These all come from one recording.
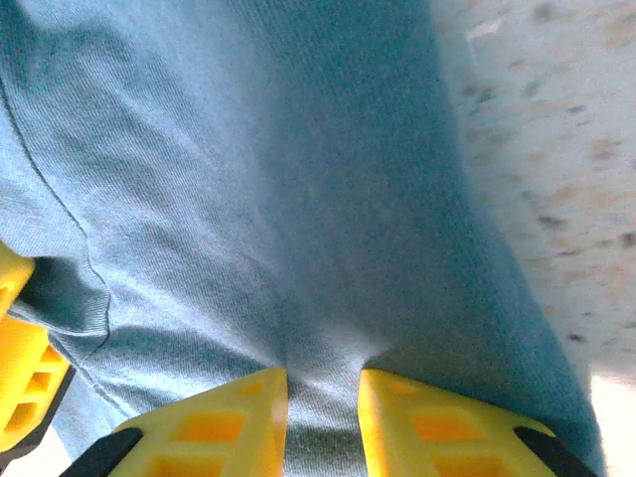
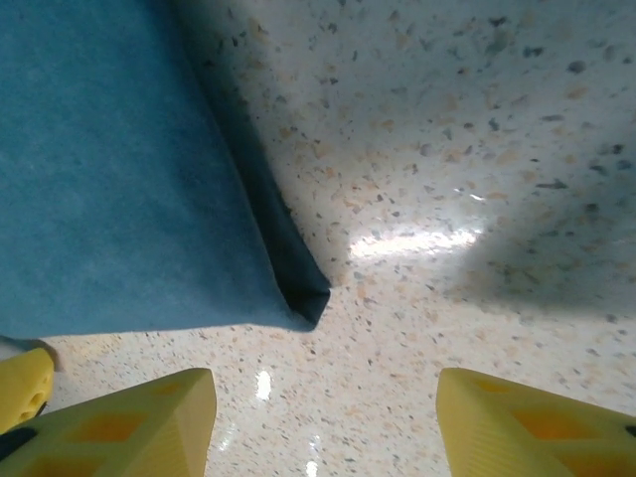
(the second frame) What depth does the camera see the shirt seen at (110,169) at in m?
0.105

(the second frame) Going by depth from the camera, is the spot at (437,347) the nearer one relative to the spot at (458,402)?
no

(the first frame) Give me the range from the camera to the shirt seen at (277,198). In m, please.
0.086

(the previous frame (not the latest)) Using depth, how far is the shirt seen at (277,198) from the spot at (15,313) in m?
0.106

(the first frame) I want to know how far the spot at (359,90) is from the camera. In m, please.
0.071

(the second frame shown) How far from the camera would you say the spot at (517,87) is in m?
0.072

